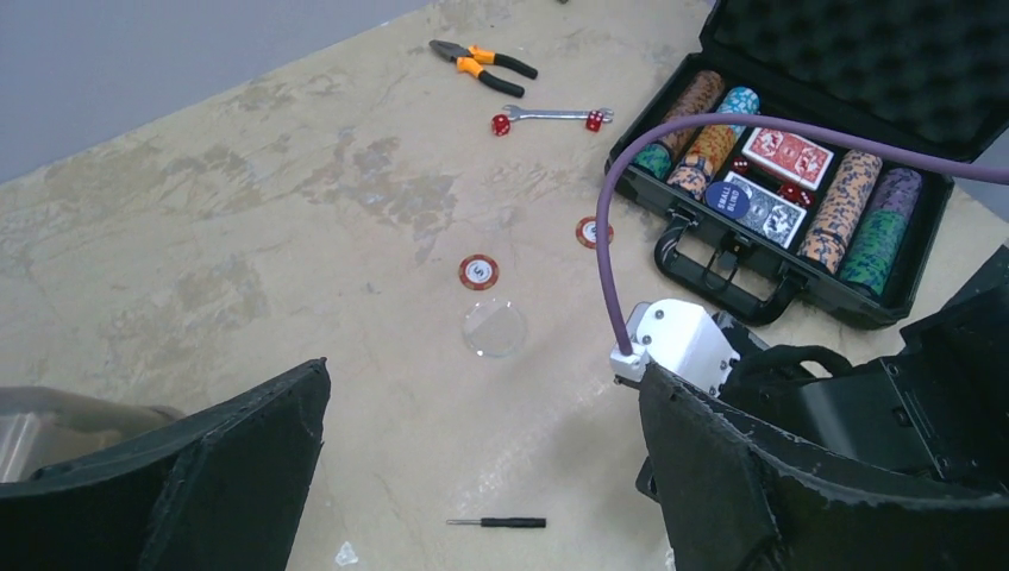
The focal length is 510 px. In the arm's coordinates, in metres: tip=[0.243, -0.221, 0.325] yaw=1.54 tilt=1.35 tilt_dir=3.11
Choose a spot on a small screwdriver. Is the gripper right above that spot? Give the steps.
Small screwdriver: at (488, 522)
Spot straight below the gripper: (487, 503)
Offset right in the image ≈ 0.000 m
Offset up in the image ≈ -0.015 m
Image right, in the arm's axes = (cos(yaw), sin(yaw)) = (cos(1.54), sin(1.54)) = (0.031, 1.000)
Image up, in the arm's axes = (-sin(yaw), cos(yaw)) = (-1.000, 0.031)
Move = offset right · image right + offset up · image up = 0.000 · (0.031, 1.000) + (-0.015) · (-1.000, 0.031) = (0.015, 0.000) m
Goal = tip + move = (0.243, -0.221) + (0.015, 0.000) = (0.258, -0.221) m
Length of the move = √(0.015² + 0.000²) = 0.015 m
Lined up (within 0.02 m)? 0.015 < 0.02, so yes
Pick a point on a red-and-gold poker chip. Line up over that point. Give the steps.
Red-and-gold poker chip: at (477, 268)
Spot straight below the gripper: (487, 503)
Offset right in the image ≈ -0.016 m
Offset up in the image ≈ 0.220 m
Image right, in the arm's axes = (cos(yaw), sin(yaw)) = (cos(1.54), sin(1.54)) = (0.031, 1.000)
Image up, in the arm's axes = (-sin(yaw), cos(yaw)) = (-1.000, 0.031)
Move = offset right · image right + offset up · image up = -0.016 · (0.031, 1.000) + 0.220 · (-1.000, 0.031) = (-0.220, -0.009) m
Goal = tip + move = (0.243, -0.221) + (-0.220, -0.009) = (0.023, -0.230) m
Length of the move = √((-0.220)² + (-0.009)²) = 0.220 m
Already lined up (within 0.02 m)? 0.220 ≥ 0.02, so no
